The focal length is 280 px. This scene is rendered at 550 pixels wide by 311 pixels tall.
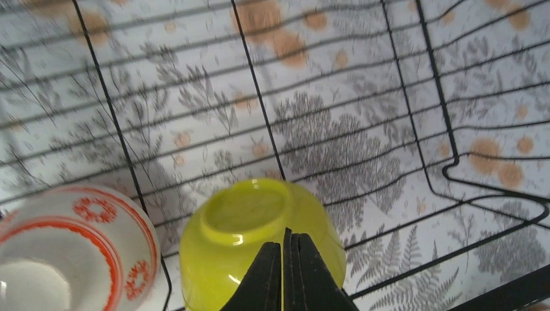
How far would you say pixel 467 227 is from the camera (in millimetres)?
301

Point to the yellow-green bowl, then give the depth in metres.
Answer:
(250, 240), 0.154 metres

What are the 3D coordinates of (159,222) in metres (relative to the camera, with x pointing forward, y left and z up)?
(0.244, 0.103, -0.057)

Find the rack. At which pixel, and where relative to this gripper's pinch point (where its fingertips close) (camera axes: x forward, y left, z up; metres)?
[259,97], offset (0.161, 0.017, 0.090)

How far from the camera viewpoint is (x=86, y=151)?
23.3 cm

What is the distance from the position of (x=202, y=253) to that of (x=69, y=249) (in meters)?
0.083

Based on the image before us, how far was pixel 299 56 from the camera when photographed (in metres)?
0.264

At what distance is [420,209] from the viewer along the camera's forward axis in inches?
11.41

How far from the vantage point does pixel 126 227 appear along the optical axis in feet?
0.639

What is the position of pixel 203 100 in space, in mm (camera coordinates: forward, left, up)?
(249, 65, 52)

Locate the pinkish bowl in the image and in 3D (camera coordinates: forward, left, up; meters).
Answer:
[65, 260], at (0.161, 0.123, -0.060)

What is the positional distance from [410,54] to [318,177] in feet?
0.522

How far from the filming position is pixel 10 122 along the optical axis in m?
0.222

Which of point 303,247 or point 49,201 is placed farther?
point 49,201

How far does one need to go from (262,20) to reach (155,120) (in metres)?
0.133

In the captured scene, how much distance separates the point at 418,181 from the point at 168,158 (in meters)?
0.247

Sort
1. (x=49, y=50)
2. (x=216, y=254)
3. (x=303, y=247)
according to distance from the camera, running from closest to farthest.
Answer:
(x=303, y=247) < (x=216, y=254) < (x=49, y=50)

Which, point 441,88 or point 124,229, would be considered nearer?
point 124,229

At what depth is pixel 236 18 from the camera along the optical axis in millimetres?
252

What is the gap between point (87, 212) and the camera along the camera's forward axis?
18.4 centimetres
